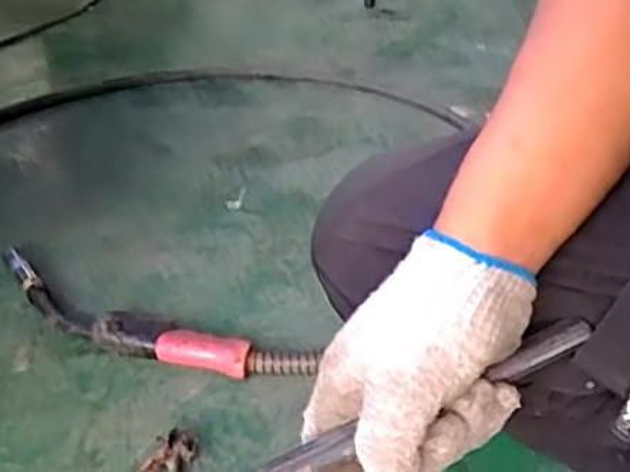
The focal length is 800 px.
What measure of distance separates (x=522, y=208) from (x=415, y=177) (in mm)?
109

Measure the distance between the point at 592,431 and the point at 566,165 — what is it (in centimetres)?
19.3

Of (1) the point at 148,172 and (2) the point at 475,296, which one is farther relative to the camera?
(1) the point at 148,172

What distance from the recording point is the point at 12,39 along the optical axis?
1559 millimetres

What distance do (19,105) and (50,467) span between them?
76.9 centimetres

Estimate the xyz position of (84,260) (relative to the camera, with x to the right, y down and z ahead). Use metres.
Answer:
(-0.280, 0.030, 0.967)

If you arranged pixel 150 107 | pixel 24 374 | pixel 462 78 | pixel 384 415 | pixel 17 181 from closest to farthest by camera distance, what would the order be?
pixel 384 415
pixel 24 374
pixel 17 181
pixel 150 107
pixel 462 78

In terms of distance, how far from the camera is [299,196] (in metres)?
1.095

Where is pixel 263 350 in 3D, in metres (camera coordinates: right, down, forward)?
(-0.053, 0.119, 0.825)

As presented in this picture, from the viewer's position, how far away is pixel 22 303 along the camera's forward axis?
890mm

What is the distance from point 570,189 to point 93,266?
0.684 meters

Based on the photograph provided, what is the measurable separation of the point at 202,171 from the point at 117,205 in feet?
0.433

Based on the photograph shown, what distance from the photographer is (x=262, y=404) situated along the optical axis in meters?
0.757

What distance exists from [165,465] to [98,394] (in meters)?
0.126

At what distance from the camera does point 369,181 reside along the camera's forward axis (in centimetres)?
51.7

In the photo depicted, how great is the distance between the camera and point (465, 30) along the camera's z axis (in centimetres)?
164.2

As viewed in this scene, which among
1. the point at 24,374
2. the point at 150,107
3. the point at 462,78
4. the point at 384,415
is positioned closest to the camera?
the point at 384,415

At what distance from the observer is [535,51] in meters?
0.433

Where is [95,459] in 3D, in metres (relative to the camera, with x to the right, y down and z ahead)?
(-0.193, 0.198, 0.702)

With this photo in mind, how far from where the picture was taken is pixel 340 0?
173.4cm

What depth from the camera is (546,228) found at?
411mm

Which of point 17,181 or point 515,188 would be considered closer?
point 515,188
